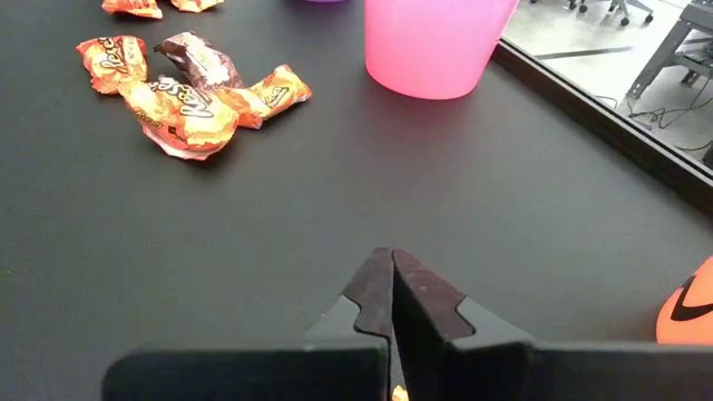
distance the piles near (187, 115) and the surface at (241, 52)
In mm, please. Answer in JSON.
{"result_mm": 150}
Which is further off, the piles near (187, 115) or the surface at (358, 290)? Answer in JSON.
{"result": "piles near (187, 115)"}
Range to the surface at (475, 130), in mm? Answer in JSON.
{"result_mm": 296}
ok so the surface at (241, 52) and the surface at (251, 139), which one is further away from the camera in this shot
Answer in JSON.
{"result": "surface at (241, 52)"}
Find the depth of the surface at (267, 246). In mm, please. Answer in JSON.
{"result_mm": 196}
Checking: how far is the surface at (497, 264) from my camera right now, in mm? Answer in JSON.
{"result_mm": 204}
